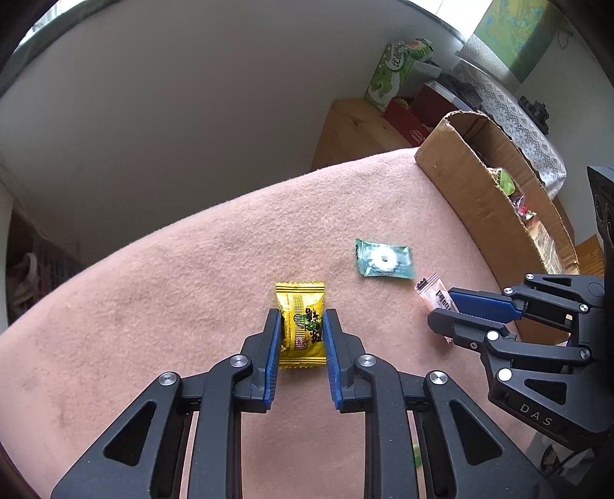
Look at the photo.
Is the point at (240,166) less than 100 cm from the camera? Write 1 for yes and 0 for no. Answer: 1
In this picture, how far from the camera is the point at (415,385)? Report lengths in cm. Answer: 6.9 cm.
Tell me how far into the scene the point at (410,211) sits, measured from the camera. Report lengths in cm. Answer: 18.2 cm.
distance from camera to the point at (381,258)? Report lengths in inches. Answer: 6.0 in.
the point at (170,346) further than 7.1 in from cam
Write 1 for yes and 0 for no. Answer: 0
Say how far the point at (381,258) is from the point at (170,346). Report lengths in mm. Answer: 144 mm.
